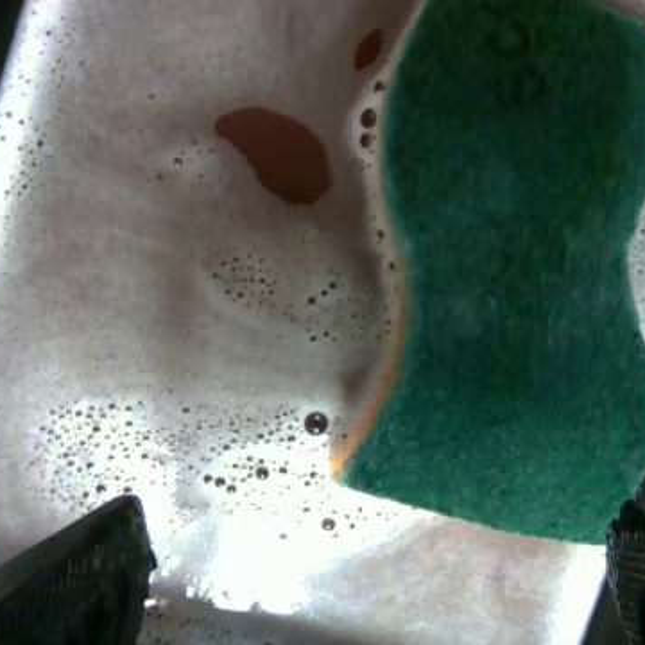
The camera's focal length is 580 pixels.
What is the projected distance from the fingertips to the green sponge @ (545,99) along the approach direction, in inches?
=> roughly 2.2 in
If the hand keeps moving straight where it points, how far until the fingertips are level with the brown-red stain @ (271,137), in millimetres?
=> roughly 68 mm
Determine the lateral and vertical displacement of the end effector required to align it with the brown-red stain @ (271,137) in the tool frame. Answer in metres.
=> 0.024 m to the left / 0.052 m up
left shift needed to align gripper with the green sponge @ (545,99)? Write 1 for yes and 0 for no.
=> 0
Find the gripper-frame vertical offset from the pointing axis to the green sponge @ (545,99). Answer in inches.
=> 2.4 in up
